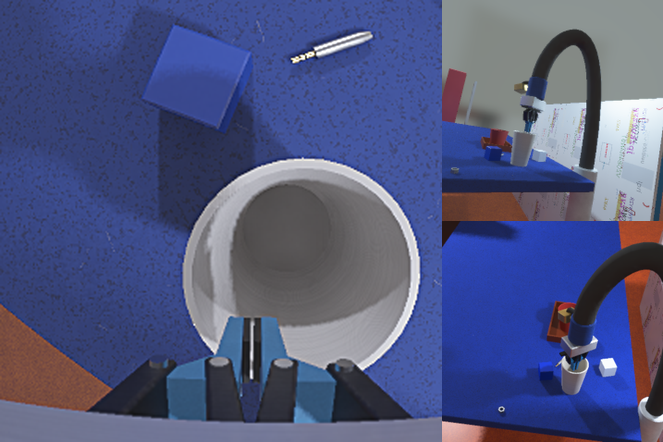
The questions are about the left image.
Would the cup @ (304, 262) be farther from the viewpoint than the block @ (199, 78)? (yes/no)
yes
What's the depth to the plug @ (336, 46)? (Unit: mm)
around 223 millimetres
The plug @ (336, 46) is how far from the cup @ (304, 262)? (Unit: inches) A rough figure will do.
around 5 inches
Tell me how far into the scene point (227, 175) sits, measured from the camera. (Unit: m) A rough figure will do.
around 0.25 metres
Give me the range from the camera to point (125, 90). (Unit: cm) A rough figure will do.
around 25 centimetres
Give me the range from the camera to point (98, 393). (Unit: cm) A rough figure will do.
around 106 centimetres
